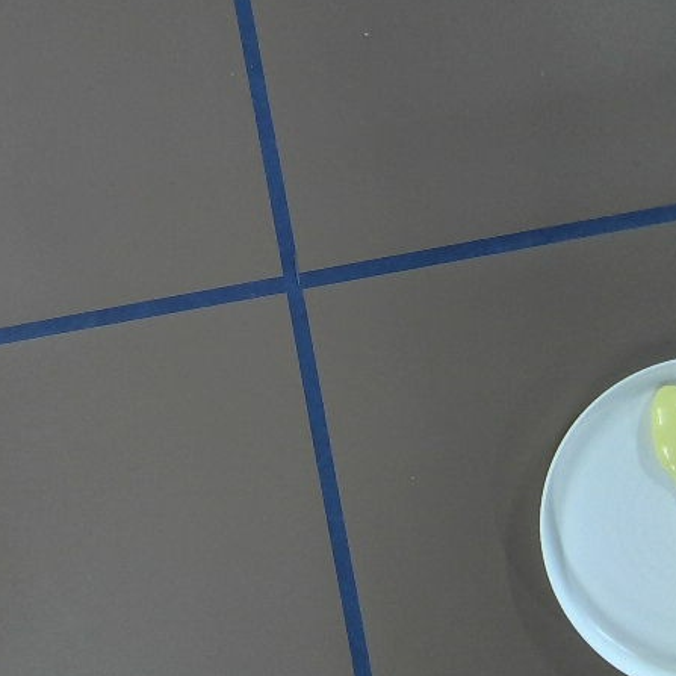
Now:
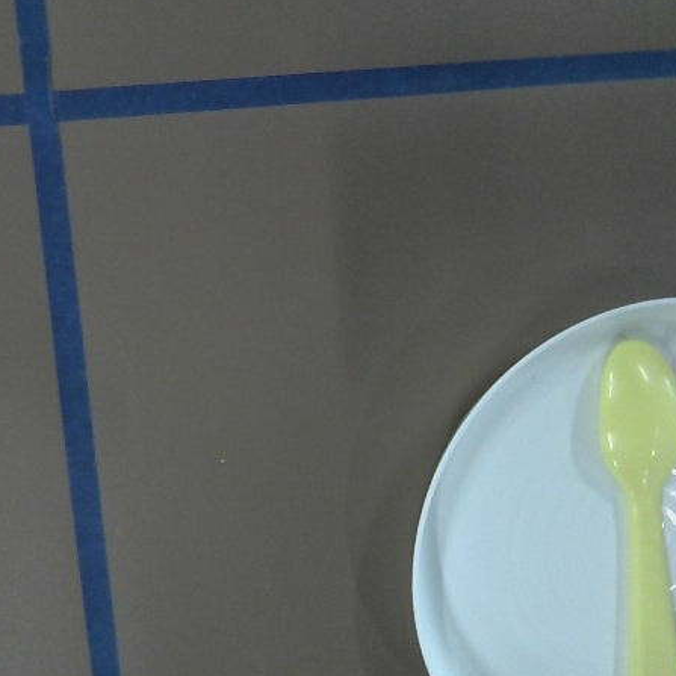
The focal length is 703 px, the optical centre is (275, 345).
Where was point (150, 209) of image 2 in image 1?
[357, 332]
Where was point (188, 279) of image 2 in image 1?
[382, 370]
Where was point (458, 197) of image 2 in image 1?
[542, 306]
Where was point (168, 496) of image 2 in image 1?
[380, 502]
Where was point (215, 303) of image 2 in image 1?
[399, 383]
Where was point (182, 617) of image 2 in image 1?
[394, 580]
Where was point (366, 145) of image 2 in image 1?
[481, 282]
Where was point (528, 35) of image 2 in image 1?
[574, 207]
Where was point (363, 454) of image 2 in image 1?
[500, 470]
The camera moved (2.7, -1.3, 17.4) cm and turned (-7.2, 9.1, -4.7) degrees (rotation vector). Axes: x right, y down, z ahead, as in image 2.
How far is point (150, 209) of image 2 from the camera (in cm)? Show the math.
Same point in image 1: (357, 332)
Lens distortion: small
Corrected for the turn = (357, 332) rotated by (7.2, -9.1, 4.7) degrees = (250, 245)
Disparity in x = 250 - 150 = 100 px
Pixels from centre = 250 - 275 = -25 px
Depth = (focal length * move right - pixels from centre * move ahead) / disparity = (703 * 2.7 - (-25) * 17.4) / 100 = (1898.1 - (-435)) / 100 = 2333.1 / 100 = 23.3 cm
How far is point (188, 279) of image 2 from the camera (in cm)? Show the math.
Same point in image 1: (382, 370)
Lens distortion: small
Corrected for the turn = (382, 370) rotated by (7.2, -9.1, 4.7) degrees = (271, 286)
Disparity in x = 271 - 188 = 83 px
Pixels from centre = 271 - 275 = -4 px
Depth = (focal length * move right - pixels from centre * move ahead) / disparity = (703 * 2.7 - (-4) * 17.4) / 83 = (1898.1 - (-69.6)) / 83 = 1967.7 / 83 = 23.7 cm
